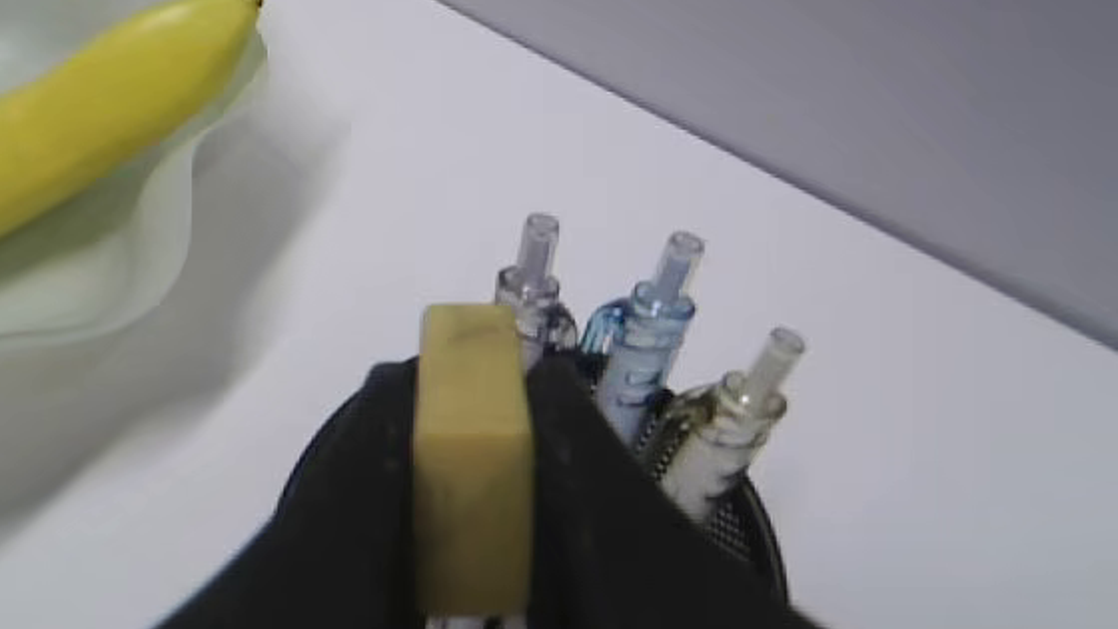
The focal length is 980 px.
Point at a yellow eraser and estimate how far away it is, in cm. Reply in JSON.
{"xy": [474, 456], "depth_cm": 9.6}
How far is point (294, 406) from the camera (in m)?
0.259
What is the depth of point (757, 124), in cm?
31.5
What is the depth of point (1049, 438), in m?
0.274
